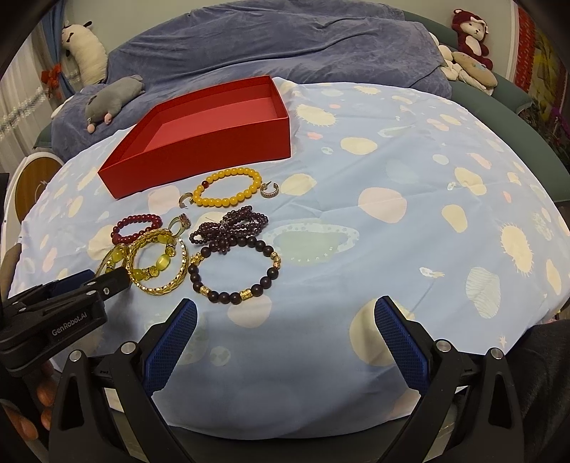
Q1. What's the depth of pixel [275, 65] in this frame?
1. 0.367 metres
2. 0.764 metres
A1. 2

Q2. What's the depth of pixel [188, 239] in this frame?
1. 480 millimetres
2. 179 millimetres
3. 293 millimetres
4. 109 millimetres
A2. 2

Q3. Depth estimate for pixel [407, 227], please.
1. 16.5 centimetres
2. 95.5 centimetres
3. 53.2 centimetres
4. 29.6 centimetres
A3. 1

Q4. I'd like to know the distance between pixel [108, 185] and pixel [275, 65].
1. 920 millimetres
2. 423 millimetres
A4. 1

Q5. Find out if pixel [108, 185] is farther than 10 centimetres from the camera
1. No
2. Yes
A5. 2

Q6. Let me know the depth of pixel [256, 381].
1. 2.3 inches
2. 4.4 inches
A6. 2

